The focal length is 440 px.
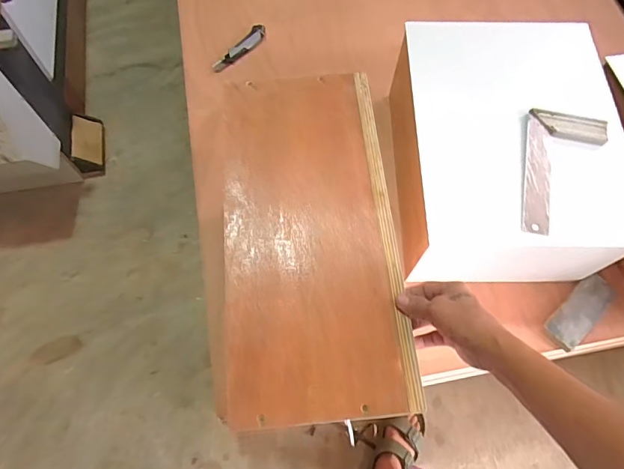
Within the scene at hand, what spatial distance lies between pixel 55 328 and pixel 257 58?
3.253 ft

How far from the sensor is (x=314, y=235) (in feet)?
1.878

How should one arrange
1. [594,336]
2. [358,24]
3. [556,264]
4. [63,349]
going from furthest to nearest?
[63,349] > [358,24] > [594,336] > [556,264]

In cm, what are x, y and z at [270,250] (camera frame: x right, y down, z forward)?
(-5.2, 2.0, 56.1)

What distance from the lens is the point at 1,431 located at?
1.232 meters

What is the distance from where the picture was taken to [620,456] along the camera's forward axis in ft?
1.133

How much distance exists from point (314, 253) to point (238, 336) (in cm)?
13.8

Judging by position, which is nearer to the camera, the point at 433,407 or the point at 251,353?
the point at 251,353

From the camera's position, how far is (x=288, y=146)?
2.066ft

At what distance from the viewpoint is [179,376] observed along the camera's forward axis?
4.208 feet

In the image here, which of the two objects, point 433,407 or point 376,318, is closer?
point 376,318

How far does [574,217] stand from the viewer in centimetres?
74.2

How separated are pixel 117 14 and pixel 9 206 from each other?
83.2cm

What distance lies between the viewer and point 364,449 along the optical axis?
1.204 m

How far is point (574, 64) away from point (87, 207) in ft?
4.592

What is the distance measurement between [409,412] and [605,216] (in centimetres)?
51.1

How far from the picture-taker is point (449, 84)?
85.9 centimetres

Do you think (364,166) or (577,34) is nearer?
(364,166)

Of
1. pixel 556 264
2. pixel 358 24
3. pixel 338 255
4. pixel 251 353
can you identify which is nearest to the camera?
pixel 251 353

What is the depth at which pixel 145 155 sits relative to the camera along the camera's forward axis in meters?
1.498

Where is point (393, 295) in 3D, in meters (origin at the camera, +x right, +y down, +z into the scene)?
(0.099, 0.074, 0.542)

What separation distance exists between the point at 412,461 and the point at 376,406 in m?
0.756

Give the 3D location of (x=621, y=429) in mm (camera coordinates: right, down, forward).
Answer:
(243, 153, 349)
